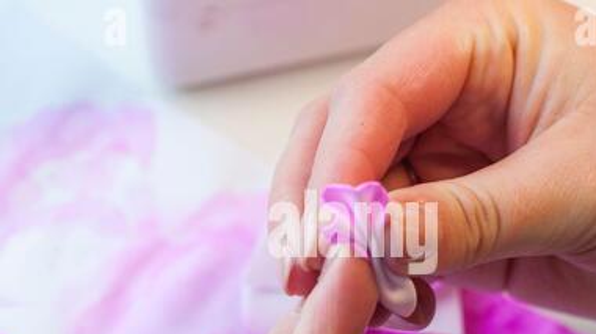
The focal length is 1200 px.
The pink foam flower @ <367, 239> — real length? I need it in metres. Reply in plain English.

I'd say 0.033 m.

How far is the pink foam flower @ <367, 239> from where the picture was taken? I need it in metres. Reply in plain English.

0.269 m, roughly.

